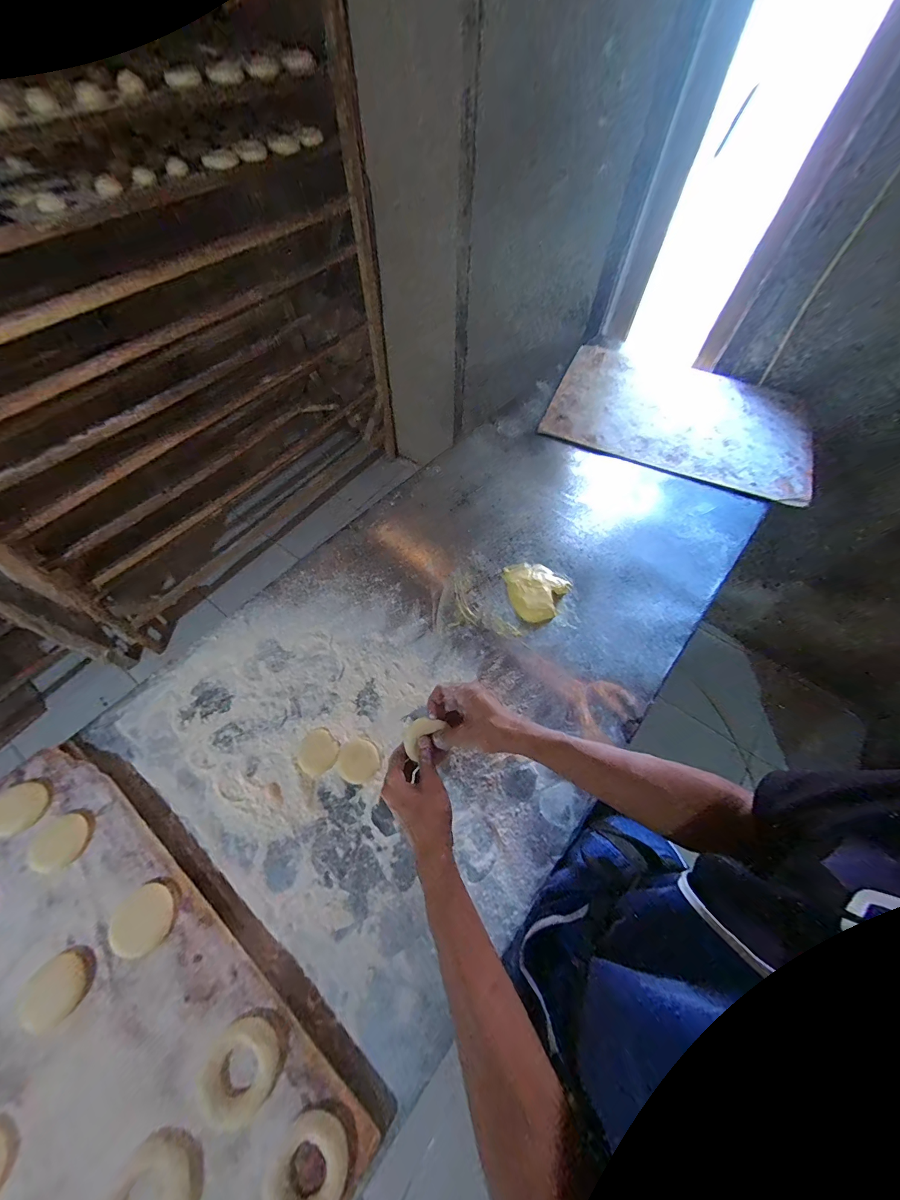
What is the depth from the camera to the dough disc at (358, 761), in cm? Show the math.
Opposite edges: (358, 737), (358, 786)
True span parallel to the image plane ≈ 6.8 cm
Span in pixels = 786 - 737 = 49 px
Focal length ≈ 380 px
Depth = focal length × true span / span in pixels = 380 × 6.8 / 49 = 52.7 cm
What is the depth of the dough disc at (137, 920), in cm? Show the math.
Opposite edges: (112, 952), (173, 891)
True span parallel to the image plane ≈ 9.7 cm
Span in pixels = √((173 - 112)² + (952 - 891)²) = 86 px
Depth = focal length × true span / span in pixels = 380 × 9.7 / 86 = 42.9 cm
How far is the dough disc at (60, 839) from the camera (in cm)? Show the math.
Opposite edges: (29, 867), (91, 818)
True span parallel to the image plane ≈ 9.6 cm
Span in pixels = √((91 - 29)² + (867 - 818)²) = 79 px
Depth = focal length × true span / span in pixels = 380 × 9.6 / 79 = 46.2 cm
